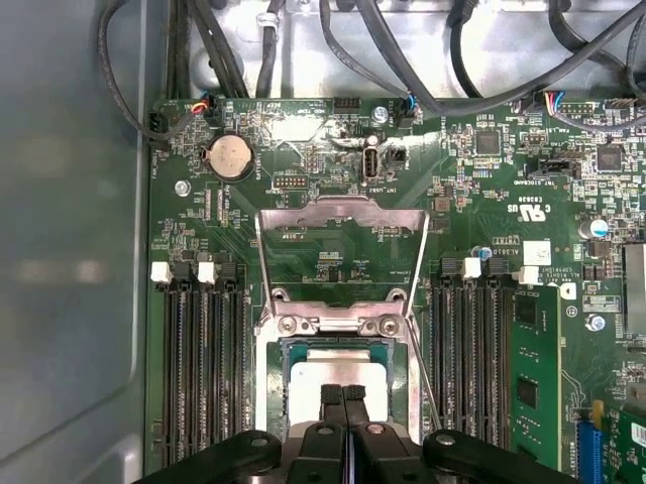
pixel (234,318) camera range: 18.7 centimeters.
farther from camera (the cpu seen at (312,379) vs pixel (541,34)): Pixel (541,34).
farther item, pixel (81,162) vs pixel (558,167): Pixel (558,167).
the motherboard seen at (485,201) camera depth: 19.0 centimeters.
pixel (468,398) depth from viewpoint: 18.3 centimeters.
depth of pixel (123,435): 17.2 centimeters.
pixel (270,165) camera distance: 19.2 centimeters.
